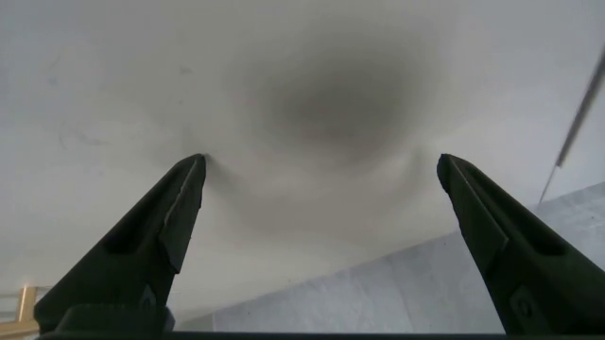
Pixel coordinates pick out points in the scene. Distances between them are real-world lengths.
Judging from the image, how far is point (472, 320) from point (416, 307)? It comes to 10.0 cm.
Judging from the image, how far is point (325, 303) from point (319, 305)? It comes to 1.5 cm.
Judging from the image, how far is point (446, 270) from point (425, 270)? It comes to 3.9 cm.
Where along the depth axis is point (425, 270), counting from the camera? About 62.7 cm.
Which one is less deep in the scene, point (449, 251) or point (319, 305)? point (449, 251)
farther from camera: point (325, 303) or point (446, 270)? It's point (325, 303).
